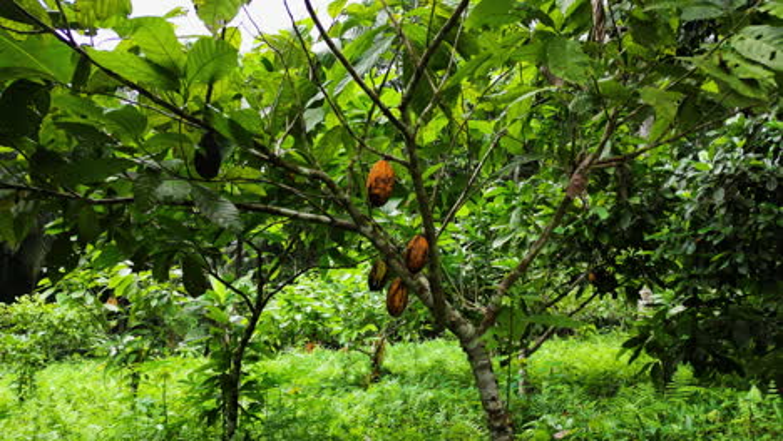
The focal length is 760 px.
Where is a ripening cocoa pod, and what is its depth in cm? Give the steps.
Location: (380, 182)
Opposite edges: (375, 206), (383, 161)
Size in the image = √((383 − 375)² + (206 − 161)²) = 46 px
True size ≈ 16.6 cm
Distance from the camera = focal length × true size ÷ size in the image = 760 × 16.6 ÷ 46 = 274.3 cm
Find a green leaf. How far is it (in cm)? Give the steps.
Location: (134, 69)
Opposite edges: (87, 50), (178, 86)
Size in the image = √((178 − 87)² + (86 − 50)²) = 98 px
True size ≈ 25.9 cm
Distance from the camera = focal length × true size ÷ size in the image = 760 × 25.9 ÷ 98 = 200.9 cm
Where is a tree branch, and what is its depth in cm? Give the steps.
Location: (546, 231)
Opposite edges: (481, 331), (618, 111)
Size in the image = √((618 − 481)² + (331 − 111)²) = 259 px
True size ≈ 100.0 cm
Distance from the camera = focal length × true size ÷ size in the image = 760 × 100.0 ÷ 259 = 293.4 cm
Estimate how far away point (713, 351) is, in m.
3.796
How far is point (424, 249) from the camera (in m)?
2.746
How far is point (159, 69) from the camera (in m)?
2.090
